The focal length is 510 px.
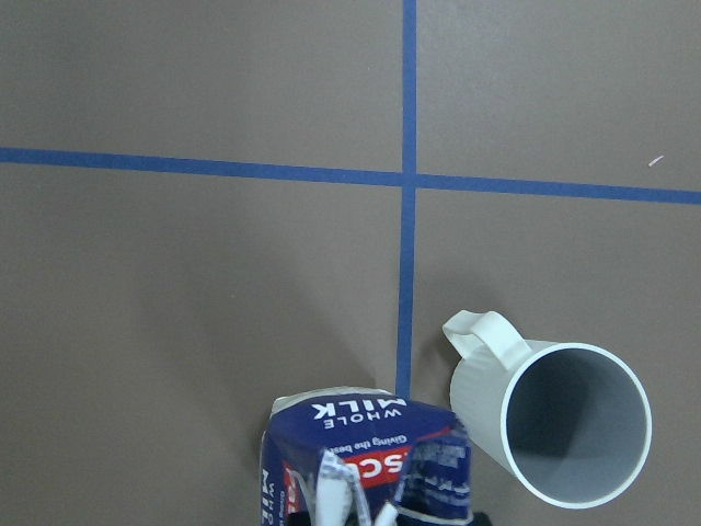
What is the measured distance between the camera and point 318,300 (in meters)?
0.347

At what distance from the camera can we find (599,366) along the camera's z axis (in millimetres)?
282

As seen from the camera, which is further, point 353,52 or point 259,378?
point 353,52

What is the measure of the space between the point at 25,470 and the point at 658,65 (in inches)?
20.84

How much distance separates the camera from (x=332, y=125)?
0.358 metres

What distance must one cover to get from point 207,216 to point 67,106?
118 millimetres

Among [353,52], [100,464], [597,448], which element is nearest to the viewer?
[597,448]

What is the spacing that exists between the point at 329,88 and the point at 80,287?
0.703ft

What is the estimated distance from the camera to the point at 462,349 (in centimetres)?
33.9

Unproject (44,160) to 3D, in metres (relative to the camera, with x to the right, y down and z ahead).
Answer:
(-0.202, -0.069, 0.334)

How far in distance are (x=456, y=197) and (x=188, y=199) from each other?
0.608ft

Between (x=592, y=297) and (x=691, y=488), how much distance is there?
0.157 m

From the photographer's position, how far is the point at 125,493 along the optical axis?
32.4cm

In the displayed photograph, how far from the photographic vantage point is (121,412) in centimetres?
32.8

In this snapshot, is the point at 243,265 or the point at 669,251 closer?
the point at 243,265

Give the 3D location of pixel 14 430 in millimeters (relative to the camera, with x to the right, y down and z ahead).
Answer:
(-212, 104, 320)

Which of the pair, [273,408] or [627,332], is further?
[627,332]

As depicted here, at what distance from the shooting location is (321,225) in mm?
352

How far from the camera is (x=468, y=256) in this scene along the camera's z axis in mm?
362

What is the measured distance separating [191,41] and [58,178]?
12.8 centimetres

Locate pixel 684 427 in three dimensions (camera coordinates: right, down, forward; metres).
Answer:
(0.243, 0.118, 0.371)

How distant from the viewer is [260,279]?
1.128 ft

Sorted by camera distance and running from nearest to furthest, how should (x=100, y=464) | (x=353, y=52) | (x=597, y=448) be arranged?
(x=597, y=448) < (x=100, y=464) < (x=353, y=52)
